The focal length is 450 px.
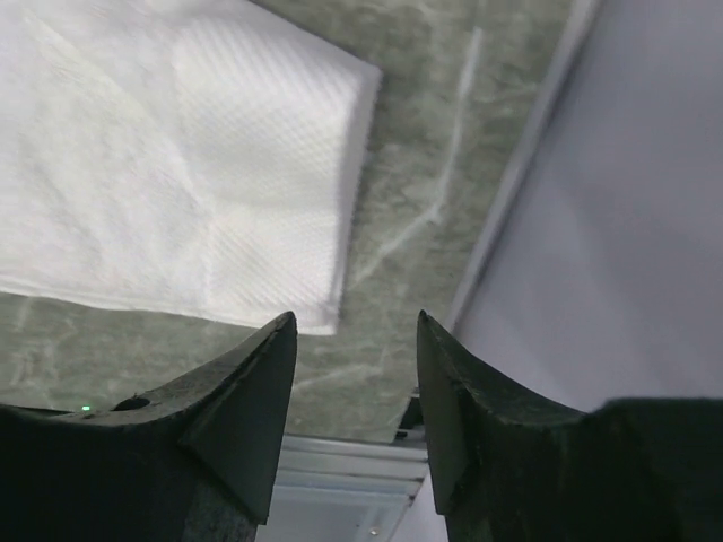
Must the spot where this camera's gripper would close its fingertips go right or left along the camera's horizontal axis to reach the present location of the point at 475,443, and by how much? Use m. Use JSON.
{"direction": "right", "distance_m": 0.020}

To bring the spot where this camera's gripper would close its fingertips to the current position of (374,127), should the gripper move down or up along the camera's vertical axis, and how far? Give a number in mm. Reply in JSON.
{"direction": "up", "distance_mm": 92}

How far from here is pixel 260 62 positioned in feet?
0.68

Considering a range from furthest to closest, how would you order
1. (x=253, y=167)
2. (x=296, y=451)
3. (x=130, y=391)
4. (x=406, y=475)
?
(x=406, y=475) > (x=296, y=451) > (x=130, y=391) > (x=253, y=167)

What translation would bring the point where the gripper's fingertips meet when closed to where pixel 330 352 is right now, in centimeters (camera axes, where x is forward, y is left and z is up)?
(16.6, 2.3, -4.1)

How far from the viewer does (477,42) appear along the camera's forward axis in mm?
210

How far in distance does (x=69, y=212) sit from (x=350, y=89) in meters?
0.17

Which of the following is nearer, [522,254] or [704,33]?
[704,33]

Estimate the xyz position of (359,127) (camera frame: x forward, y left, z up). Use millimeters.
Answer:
(224, 6, 72)

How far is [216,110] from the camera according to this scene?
0.716 ft

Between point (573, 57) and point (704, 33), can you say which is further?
point (573, 57)

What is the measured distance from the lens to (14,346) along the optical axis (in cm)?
29.4

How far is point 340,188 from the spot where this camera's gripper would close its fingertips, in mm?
113

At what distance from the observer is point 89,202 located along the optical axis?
0.24 metres

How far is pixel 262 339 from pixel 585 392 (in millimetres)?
155

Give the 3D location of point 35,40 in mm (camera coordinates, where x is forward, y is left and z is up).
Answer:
(197, 150, 103)

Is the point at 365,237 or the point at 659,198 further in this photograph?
the point at 365,237

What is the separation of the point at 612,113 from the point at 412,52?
0.320ft

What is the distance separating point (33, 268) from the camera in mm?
262

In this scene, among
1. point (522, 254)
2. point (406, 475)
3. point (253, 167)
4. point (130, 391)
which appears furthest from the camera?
point (406, 475)

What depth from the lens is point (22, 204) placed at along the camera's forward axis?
240 mm

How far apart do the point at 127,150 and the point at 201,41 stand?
0.07 meters

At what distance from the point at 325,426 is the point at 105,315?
0.599 feet

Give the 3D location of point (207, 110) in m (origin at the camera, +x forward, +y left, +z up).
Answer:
(0.218, 0.081, 0.079)

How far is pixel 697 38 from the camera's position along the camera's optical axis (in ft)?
0.55

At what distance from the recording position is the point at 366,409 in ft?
1.15

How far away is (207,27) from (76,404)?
288mm
